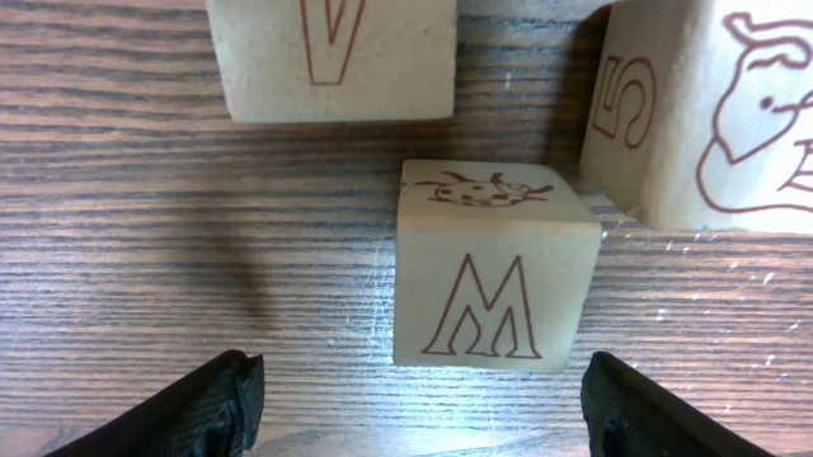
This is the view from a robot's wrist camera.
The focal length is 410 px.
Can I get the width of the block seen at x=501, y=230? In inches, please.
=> 1.2 inches
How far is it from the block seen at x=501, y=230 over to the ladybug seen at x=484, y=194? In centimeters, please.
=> 1.1 centimeters
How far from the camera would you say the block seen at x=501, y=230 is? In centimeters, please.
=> 6.1 centimeters
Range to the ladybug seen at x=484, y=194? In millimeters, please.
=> 70 millimeters
